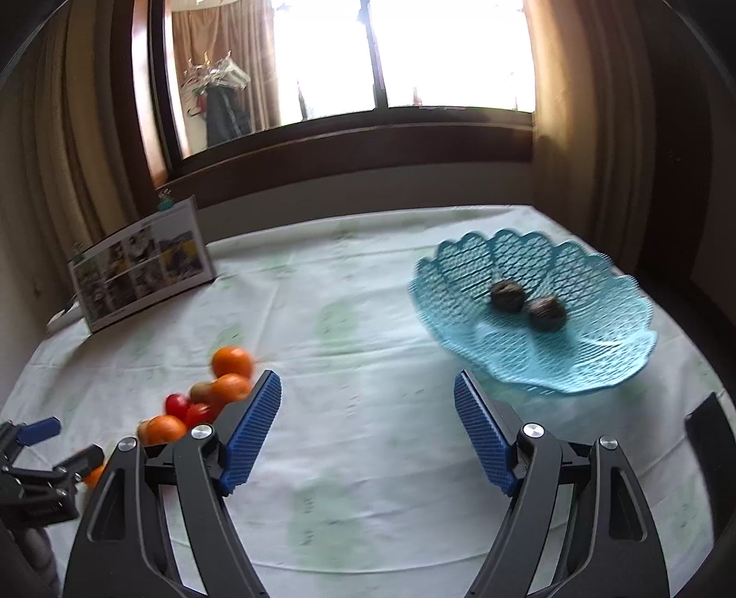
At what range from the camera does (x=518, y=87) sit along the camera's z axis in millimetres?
624

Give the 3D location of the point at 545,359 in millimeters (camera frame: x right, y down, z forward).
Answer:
(143, 43, 190)

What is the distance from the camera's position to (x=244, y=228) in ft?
2.395

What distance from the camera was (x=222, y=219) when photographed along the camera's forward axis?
701 millimetres

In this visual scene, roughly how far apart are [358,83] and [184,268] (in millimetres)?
679

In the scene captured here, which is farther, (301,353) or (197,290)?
(197,290)

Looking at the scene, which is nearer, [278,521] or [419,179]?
[278,521]

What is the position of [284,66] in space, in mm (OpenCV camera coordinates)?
(-229, -677, 570)

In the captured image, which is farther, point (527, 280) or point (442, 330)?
point (527, 280)

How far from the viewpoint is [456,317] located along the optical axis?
229 mm

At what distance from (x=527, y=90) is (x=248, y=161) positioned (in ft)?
2.768

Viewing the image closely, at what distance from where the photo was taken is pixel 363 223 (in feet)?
1.415

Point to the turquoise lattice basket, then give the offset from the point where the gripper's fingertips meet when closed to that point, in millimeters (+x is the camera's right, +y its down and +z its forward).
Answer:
[589, 364], offset (175, 10, 38)

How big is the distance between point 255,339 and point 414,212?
0.322 meters

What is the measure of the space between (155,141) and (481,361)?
1.011 meters

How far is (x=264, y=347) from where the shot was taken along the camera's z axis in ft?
0.800

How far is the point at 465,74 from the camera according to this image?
0.612 metres

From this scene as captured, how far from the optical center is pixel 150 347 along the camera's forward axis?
0.259m
